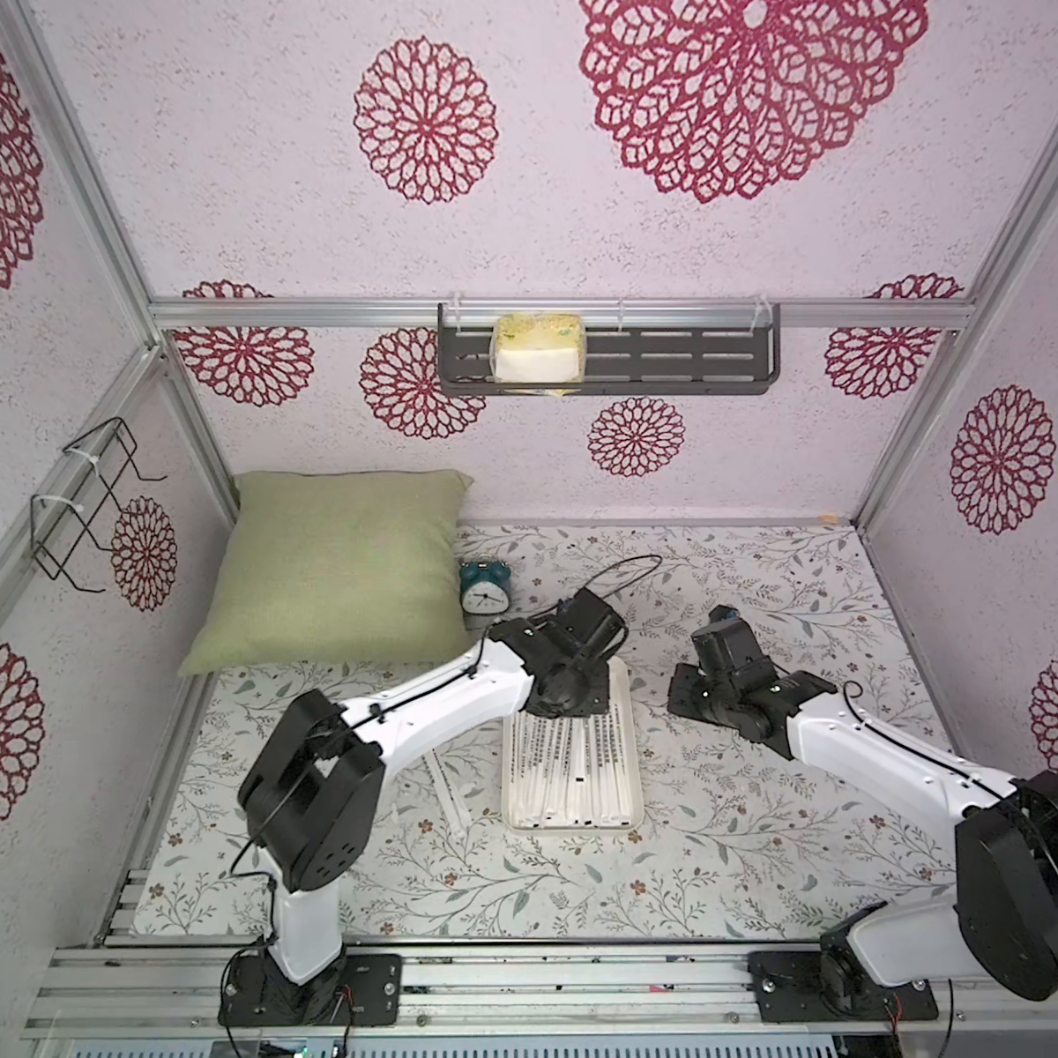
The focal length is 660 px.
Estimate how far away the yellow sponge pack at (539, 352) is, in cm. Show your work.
Edges: (539, 310), (539, 394)
True size ≈ 11.4 cm
Size in pixels = 394 - 310 = 84 px
Distance = focal length * true size / size in pixels = 660 * 11.4 / 84 = 89.6 cm
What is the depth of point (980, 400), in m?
0.980
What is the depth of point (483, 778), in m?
0.924
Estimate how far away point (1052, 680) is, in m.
0.846
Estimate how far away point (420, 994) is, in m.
0.764
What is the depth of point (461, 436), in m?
1.147
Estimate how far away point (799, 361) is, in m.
1.042
